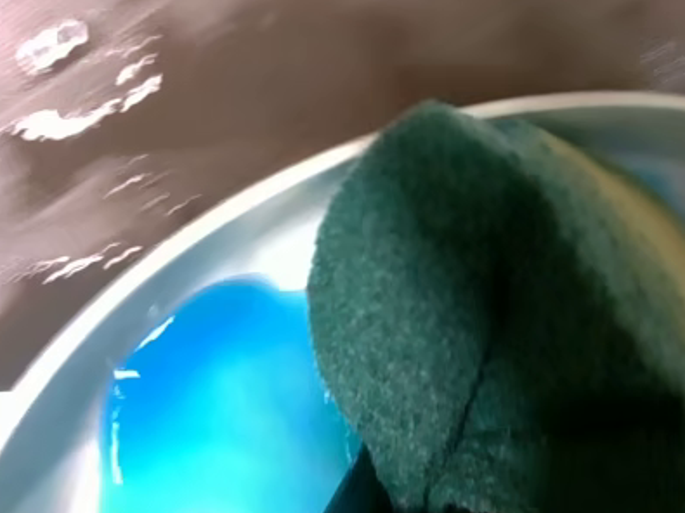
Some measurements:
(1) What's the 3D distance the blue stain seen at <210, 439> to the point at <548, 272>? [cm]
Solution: 6.2 centimetres
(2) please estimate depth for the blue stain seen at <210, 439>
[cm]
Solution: 9.7 centimetres
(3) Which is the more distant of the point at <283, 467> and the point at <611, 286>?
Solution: the point at <283, 467>
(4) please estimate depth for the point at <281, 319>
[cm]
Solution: 9.0 centimetres
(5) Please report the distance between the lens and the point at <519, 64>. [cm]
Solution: 8.4 centimetres
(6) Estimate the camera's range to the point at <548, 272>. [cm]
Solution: 7.0 centimetres
